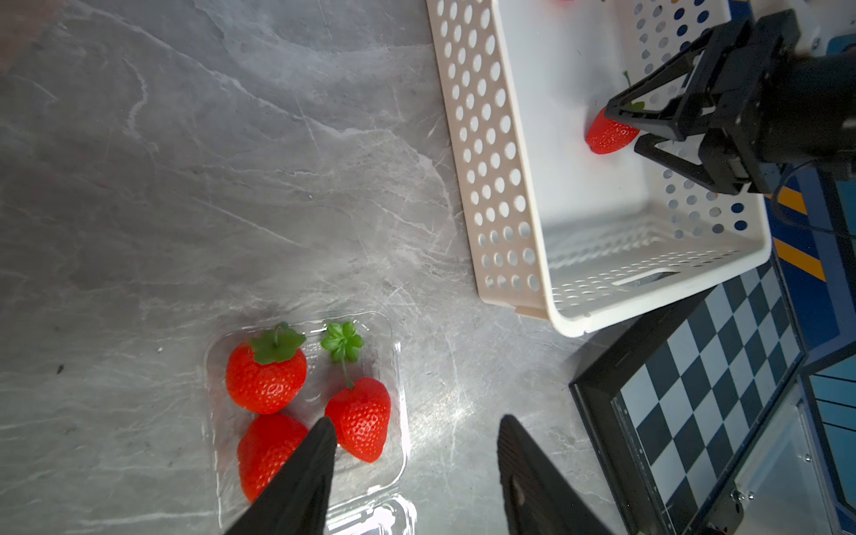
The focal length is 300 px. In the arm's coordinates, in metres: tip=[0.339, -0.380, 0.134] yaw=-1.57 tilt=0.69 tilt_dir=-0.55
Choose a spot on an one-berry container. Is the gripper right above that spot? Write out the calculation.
One-berry container: at (370, 508)
Where the gripper would land: (354, 363)
Offset right in the picture ≈ 0.013 m
Offset up in the picture ≈ -0.090 m
Picture right, in the arm's axes = (cos(yaw), sin(yaw)) = (cos(-1.57), sin(-1.57)) = (0.001, -1.000)
Picture up, in the arm's axes = (-sin(yaw), cos(yaw)) = (1.000, 0.001)
Move = offset right × picture right + offset up × picture up = 0.013 × (0.001, -1.000) + (-0.090) × (1.000, 0.001) = (-0.090, -0.013) m
New position = tip + move = (0.339, -0.380) + (-0.090, -0.013) = (0.249, -0.393) m
Length of the move = √((-0.090)² + (-0.013)²) = 0.091 m
Lined up (within 0.02 m)? 0.091 ≥ 0.02, so no
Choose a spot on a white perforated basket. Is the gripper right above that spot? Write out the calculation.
White perforated basket: at (584, 225)
Where the gripper would land: (354, 363)
Offset right in the picture ≈ 0.218 m
Offset up in the picture ≈ 0.103 m
Picture right, in the arm's axes = (cos(yaw), sin(yaw)) = (cos(-1.57), sin(-1.57)) = (0.001, -1.000)
Picture up, in the arm's axes = (-sin(yaw), cos(yaw)) = (1.000, 0.001)
Move = offset right × picture right + offset up × picture up = 0.218 × (0.001, -1.000) + 0.103 × (1.000, 0.001) = (0.103, -0.218) m
New position = tip + move = (0.339, -0.380) + (0.103, -0.218) = (0.442, -0.598) m
Length of the move = √(0.103² + (-0.218)²) = 0.241 m
Lined up (within 0.02 m)? 0.241 ≥ 0.02, so no
